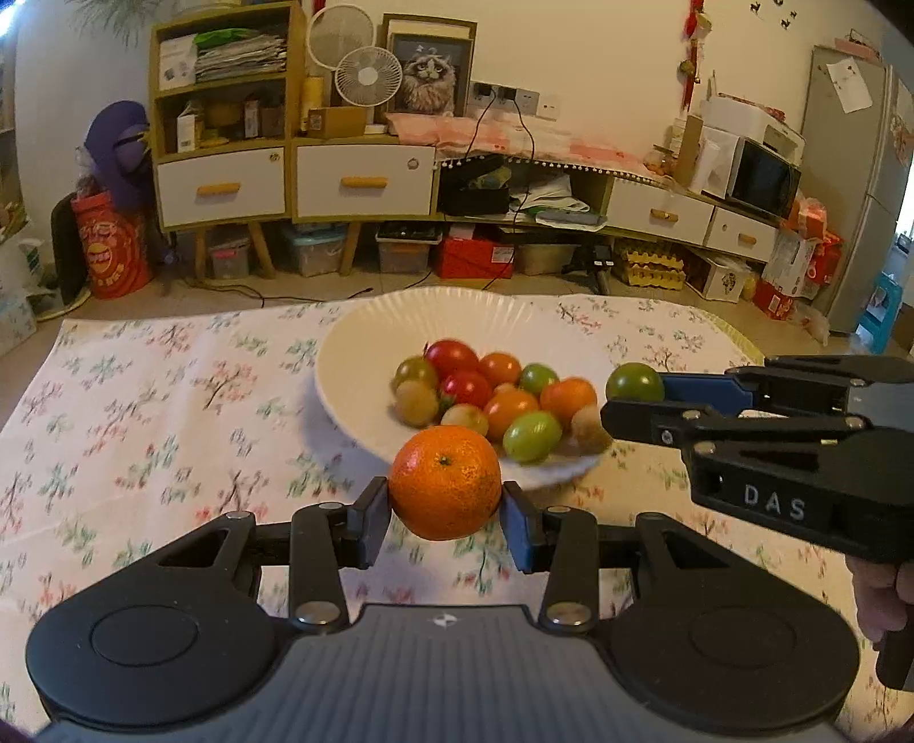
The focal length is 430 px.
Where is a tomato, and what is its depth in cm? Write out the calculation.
Position in the image: (512, 403)
Edges: (488, 425), (527, 392)
Apparent size = sqrt((527 - 488)**2 + (425 - 392)**2) = 51 px
Real size ~ 3.2 cm
Distance from the camera = focal length * real size / apparent size = 430 * 3.2 / 51 = 27.0 cm
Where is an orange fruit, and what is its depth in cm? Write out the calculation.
Position in the image: (445, 473)
Edges: (388, 483), (501, 483)
Apparent size = 501 - 388 = 113 px
Real size ~ 3.8 cm
Distance from the camera = focal length * real size / apparent size = 430 * 3.8 / 113 = 14.5 cm
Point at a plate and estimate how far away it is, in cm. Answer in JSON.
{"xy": [366, 344], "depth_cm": 30.5}
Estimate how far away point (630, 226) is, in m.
1.22
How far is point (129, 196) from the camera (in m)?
0.88
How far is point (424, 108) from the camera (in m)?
1.11
